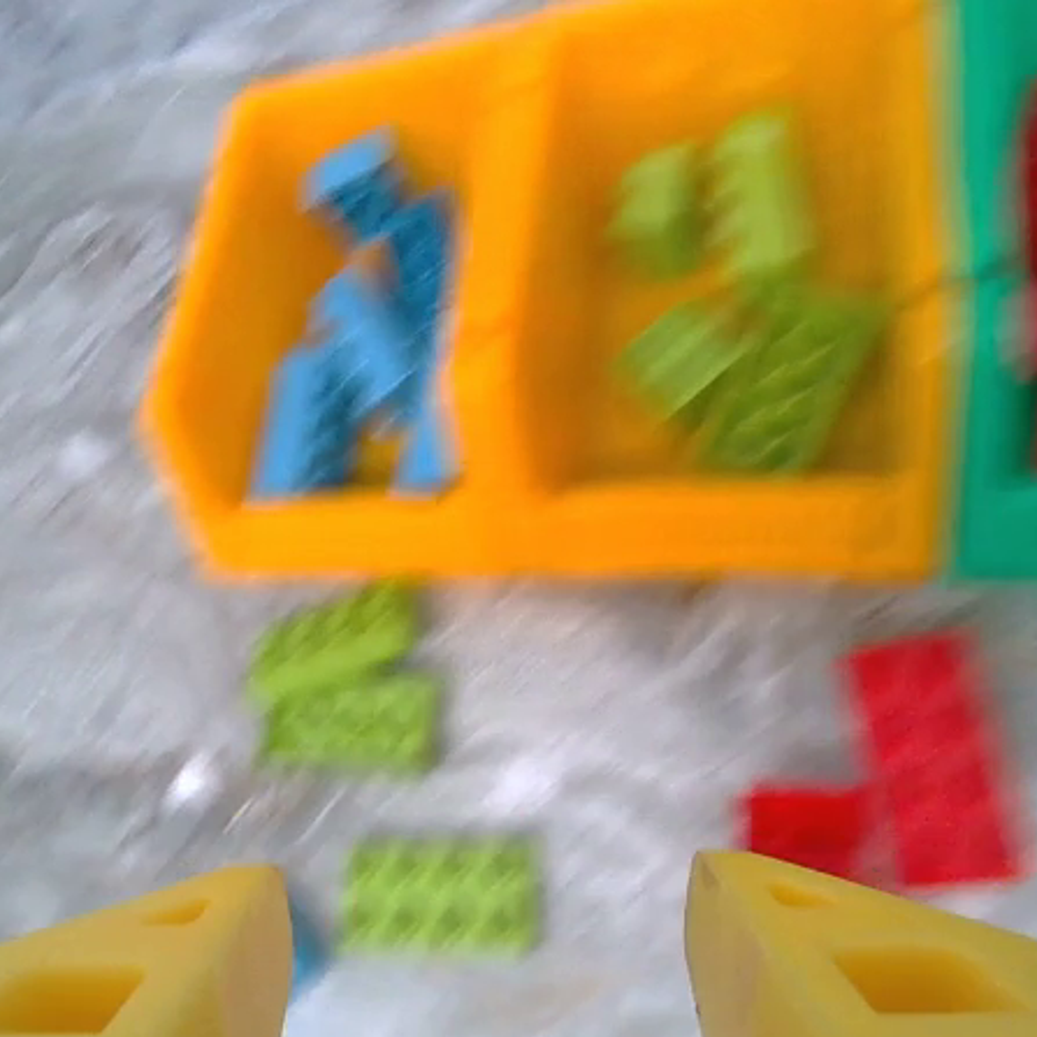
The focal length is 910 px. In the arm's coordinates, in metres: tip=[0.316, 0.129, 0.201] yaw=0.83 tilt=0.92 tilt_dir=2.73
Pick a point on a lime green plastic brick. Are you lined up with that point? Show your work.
Lime green plastic brick: at (439, 894)
Going straight down, the gripper lands at: (749, 929)
Gap right in the picture ≈ -0.090 m
Gap up in the picture ≈ 0.013 m
Picture right, in the arm's axes = (cos(yaw), sin(yaw)) = (cos(0.83), sin(0.83)) = (0.675, 0.738)
Picture up, in the arm's axes = (-sin(yaw), cos(yaw)) = (-0.738, 0.675)
Move = gap right × picture right + gap up × picture up = -0.090 × (0.675, 0.738) + 0.013 × (-0.738, 0.675) = (-0.070, -0.058) m
Goal = tip + move = (0.316, 0.129) + (-0.070, -0.058) = (0.246, 0.071) m
Distance to move = √((-0.070)² + (-0.058)²) = 0.091 m
Lined up (within 0.02 m)? 0.091 ≥ 0.02, so no
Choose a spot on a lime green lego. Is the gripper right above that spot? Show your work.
Lime green lego: at (372, 724)
Going straight down, the gripper lands at: (749, 929)
Gap right in the picture ≈ -0.113 m
Gap up in the picture ≈ 0.067 m
Picture right, in the arm's axes = (cos(yaw), sin(yaw)) = (cos(0.83), sin(0.83)) = (0.675, 0.738)
Picture up, in the arm's axes = (-sin(yaw), cos(yaw)) = (-0.738, 0.675)
Move = gap right × picture right + gap up × picture up = -0.113 × (0.675, 0.738) + 0.067 × (-0.738, 0.675) = (-0.126, -0.038) m
Goal = tip + move = (0.316, 0.129) + (-0.126, -0.038) = (0.190, 0.091) m
Distance to move = √((-0.126)² + (-0.038)²) = 0.132 m
Lined up (within 0.02 m)? 0.132 ≥ 0.02, so no
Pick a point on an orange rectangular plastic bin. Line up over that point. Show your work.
Orange rectangular plastic bin: at (527, 114)
Going straight down, the gripper lands at: (749, 929)
Gap right in the picture ≈ -0.024 m
Gap up in the picture ≈ 0.233 m
Picture right, in the arm's axes = (cos(yaw), sin(yaw)) = (cos(0.83), sin(0.83)) = (0.675, 0.738)
Picture up, in the arm's axes = (-sin(yaw), cos(yaw)) = (-0.738, 0.675)
Move = gap right × picture right + gap up × picture up = -0.024 × (0.675, 0.738) + 0.233 × (-0.738, 0.675) = (-0.188, 0.140) m
Goal = tip + move = (0.316, 0.129) + (-0.188, 0.140) = (0.128, 0.269) m
Distance to move = √((-0.188)² + 0.140²) = 0.234 m
Lined up to begin with (within 0.02 m)? 0.234 ≥ 0.02, so no
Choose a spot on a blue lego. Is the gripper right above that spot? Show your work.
Blue lego: at (351, 184)
Going straight down, the gripper lands at: (749, 929)
Gap right in the picture ≈ -0.102 m
Gap up in the picture ≈ 0.259 m
Picture right, in the arm's axes = (cos(yaw), sin(yaw)) = (cos(0.83), sin(0.83)) = (0.675, 0.738)
Picture up, in the arm's axes = (-sin(yaw), cos(yaw)) = (-0.738, 0.675)
Move = gap right × picture right + gap up × picture up = -0.102 × (0.675, 0.738) + 0.259 × (-0.738, 0.675) = (-0.260, 0.100) m
Goal = tip + move = (0.316, 0.129) + (-0.260, 0.100) = (0.056, 0.229) m
Distance to move = √((-0.260)² + 0.100²) = 0.279 m
Lined up (within 0.02 m)? 0.279 ≥ 0.02, so no
